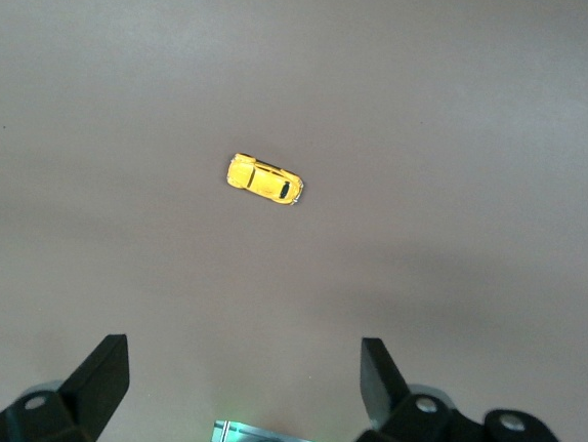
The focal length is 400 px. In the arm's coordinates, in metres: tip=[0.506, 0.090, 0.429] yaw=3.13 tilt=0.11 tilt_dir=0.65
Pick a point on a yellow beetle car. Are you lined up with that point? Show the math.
Yellow beetle car: pixel (269, 182)
Going straight down, the gripper lands at: (287, 192)
Offset right in the picture ≈ -0.024 m
Offset up in the picture ≈ 0.015 m
Picture right, in the arm's axes = (cos(yaw), sin(yaw)) = (cos(3.13), sin(3.13)) = (-1.000, 0.012)
Picture up, in the arm's axes = (-sin(yaw), cos(yaw)) = (-0.012, -1.000)
Move = offset right · picture right + offset up · picture up = -0.024 · (-1.000, 0.012) + 0.015 · (-0.012, -1.000) = (0.024, -0.015) m
Target = tip + move = (0.506, 0.090) + (0.024, -0.015) = (0.530, 0.075) m
Length of the move = √(0.024² + (-0.015)²) = 0.028 m
Lined up (within 0.02 m)? 0.028 ≥ 0.02, so no
